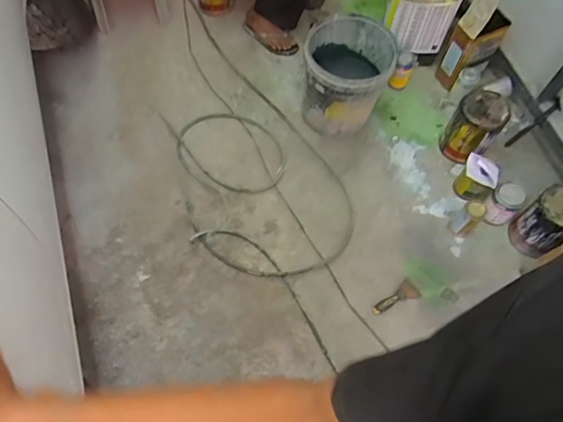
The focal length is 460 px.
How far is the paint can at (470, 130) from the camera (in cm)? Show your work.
Opposite edges: (496, 92), (454, 162)
Physical span ≈ 29.3 cm
Span in the image = √((496 − 454)² + (162 − 92)²) = 82 px
Distance = focal length × physical span / span in the image = 460 × 29.3 / 82 = 164.4 cm
